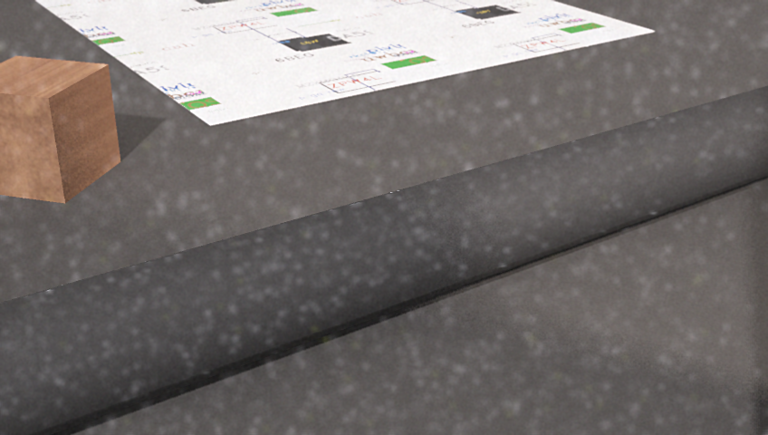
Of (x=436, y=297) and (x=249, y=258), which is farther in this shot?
(x=436, y=297)

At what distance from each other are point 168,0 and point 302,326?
318mm

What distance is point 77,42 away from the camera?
0.400m

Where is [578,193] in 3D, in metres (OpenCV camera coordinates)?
(0.045, -0.006, 0.221)

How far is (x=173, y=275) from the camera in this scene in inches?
6.89

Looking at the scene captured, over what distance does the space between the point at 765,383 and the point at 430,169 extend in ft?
0.397

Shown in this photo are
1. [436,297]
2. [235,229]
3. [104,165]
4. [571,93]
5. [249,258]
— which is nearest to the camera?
[249,258]

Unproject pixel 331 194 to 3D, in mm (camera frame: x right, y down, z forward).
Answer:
(-14, -6, 266)

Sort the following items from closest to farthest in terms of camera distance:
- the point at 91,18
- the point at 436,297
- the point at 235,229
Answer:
the point at 436,297
the point at 235,229
the point at 91,18

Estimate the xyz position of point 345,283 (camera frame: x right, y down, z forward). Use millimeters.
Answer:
(-8, 13, 189)

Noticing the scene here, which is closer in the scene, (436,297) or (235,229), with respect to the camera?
(436,297)

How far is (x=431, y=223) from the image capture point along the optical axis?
20.1 cm

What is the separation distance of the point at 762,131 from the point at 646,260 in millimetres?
54

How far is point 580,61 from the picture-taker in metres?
0.379

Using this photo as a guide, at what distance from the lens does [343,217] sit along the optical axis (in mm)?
195

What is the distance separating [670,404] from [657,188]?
0.069 metres

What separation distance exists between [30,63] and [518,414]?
17.6 cm

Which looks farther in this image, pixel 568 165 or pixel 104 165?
pixel 104 165

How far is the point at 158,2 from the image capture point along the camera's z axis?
18.13 inches

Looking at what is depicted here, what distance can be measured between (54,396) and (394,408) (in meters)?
0.061

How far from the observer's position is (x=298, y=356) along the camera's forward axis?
7.70 inches

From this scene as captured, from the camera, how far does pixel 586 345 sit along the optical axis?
7.86 inches

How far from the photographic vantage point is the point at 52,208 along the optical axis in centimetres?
25.7
